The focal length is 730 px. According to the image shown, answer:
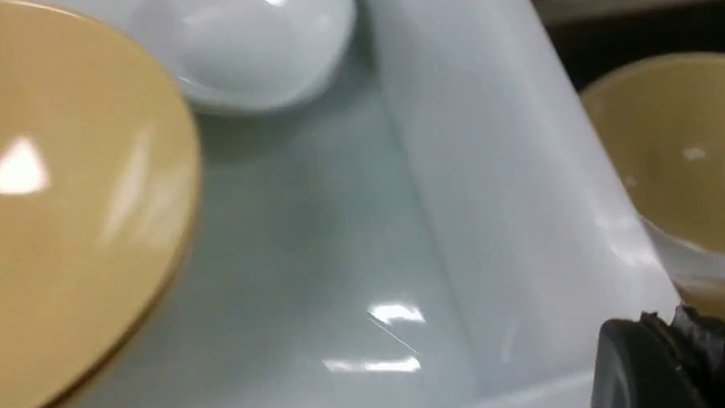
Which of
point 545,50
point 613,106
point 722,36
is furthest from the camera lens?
point 722,36

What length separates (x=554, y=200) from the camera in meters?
0.289

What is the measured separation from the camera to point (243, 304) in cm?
39.1

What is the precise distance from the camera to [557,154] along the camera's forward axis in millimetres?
286

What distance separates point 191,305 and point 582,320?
0.671ft

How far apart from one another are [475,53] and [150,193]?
0.523 ft

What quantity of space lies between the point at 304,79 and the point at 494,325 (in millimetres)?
175

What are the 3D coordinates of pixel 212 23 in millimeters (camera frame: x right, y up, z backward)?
(-92, 111, -451)

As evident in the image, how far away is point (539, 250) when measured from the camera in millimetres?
306

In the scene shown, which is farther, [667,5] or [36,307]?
[667,5]

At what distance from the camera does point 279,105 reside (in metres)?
0.405

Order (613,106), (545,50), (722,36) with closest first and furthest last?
(545,50), (613,106), (722,36)

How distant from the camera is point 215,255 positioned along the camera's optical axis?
1.322 ft

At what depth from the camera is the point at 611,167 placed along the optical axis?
11.18 inches

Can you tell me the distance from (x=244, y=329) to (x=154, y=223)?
99 millimetres

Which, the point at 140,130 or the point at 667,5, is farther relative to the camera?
the point at 667,5

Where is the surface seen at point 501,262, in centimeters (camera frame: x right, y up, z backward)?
(6.5, -2.8, -34.1)

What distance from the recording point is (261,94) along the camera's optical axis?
1.368ft

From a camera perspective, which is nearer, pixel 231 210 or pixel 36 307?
pixel 36 307

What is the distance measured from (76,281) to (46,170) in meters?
0.064

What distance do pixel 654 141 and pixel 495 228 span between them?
13.2cm

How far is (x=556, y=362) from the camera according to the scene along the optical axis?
304 millimetres

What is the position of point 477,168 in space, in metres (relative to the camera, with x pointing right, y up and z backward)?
(0.055, 0.017, -0.350)
